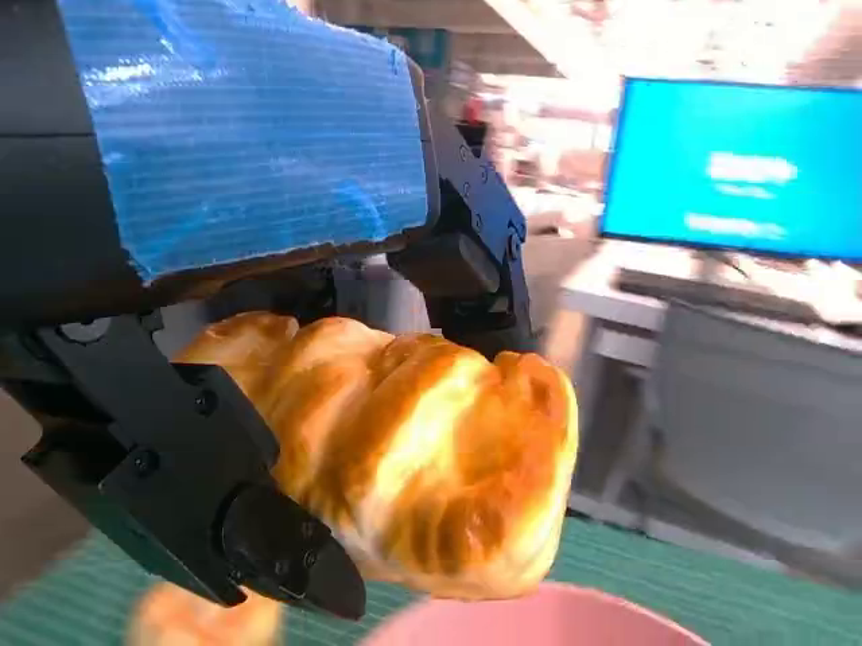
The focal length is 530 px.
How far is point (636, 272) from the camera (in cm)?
125.3
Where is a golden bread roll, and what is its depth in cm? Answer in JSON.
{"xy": [171, 618], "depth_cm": 27.1}
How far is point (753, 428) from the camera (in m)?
0.955
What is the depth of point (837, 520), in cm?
92.7
